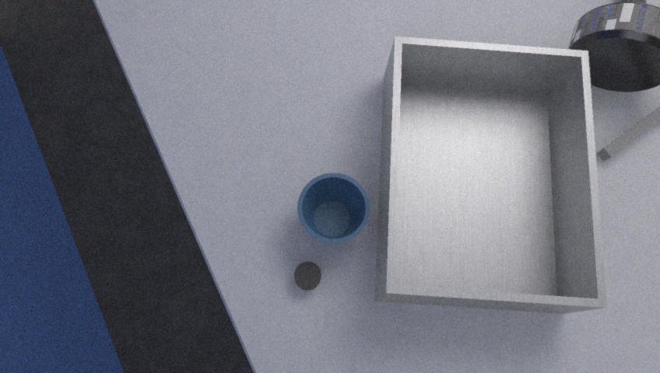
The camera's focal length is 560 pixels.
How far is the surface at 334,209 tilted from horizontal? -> 0°.
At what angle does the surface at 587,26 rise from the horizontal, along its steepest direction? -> 68°.
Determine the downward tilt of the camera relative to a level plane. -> 74°.
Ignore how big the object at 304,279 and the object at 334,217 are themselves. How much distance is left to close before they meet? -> 1.9 centimeters.
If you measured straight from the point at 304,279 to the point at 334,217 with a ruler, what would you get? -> 5.7 centimeters.
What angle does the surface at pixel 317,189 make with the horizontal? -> 76°.
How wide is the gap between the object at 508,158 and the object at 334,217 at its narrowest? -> 1.1 centimeters.
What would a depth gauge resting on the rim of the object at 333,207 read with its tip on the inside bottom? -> 3.7 centimeters.
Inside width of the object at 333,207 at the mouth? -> 4.8 centimeters.
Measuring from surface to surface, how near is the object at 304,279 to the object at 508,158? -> 4.4 centimeters.
